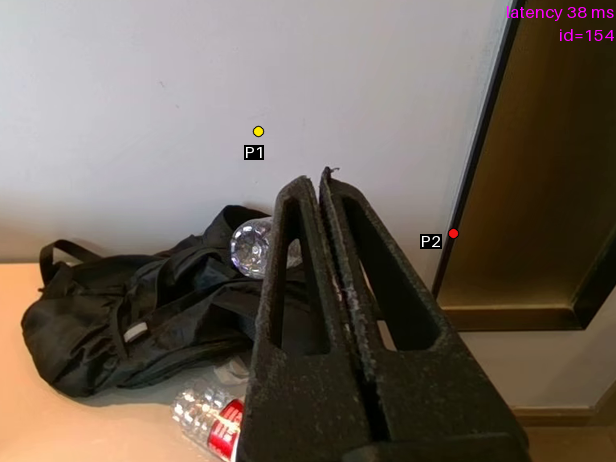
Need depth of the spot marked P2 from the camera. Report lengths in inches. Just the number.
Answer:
35.6
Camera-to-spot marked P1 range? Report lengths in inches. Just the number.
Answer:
27.9
